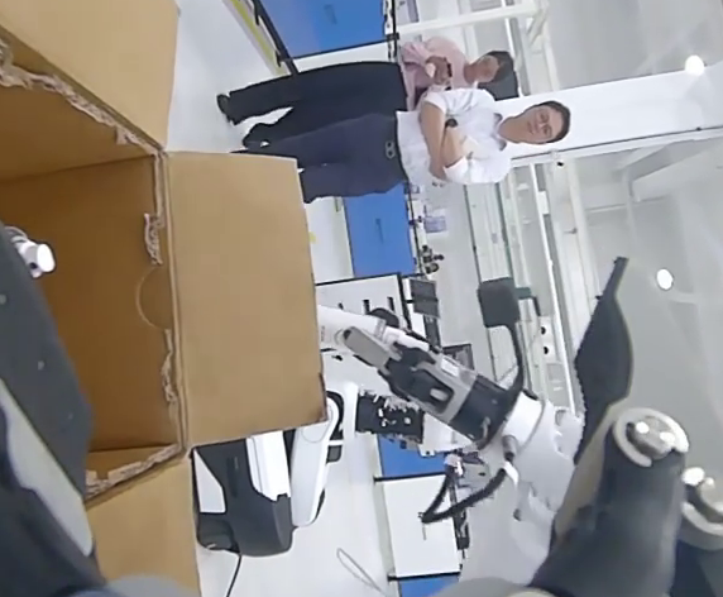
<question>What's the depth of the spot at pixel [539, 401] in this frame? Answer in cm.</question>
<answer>Around 54.8 cm.</answer>
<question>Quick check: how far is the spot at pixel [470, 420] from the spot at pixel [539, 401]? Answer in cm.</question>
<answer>Roughly 6.1 cm in a straight line.</answer>
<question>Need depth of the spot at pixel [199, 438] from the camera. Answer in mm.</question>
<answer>About 452 mm from the camera.</answer>
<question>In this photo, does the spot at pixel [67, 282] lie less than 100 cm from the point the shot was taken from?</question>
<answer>yes</answer>
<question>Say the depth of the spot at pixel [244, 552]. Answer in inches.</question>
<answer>Depth: 93.7 in.</answer>
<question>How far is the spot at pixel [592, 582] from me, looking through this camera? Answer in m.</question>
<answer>I'd say 0.074 m.</answer>
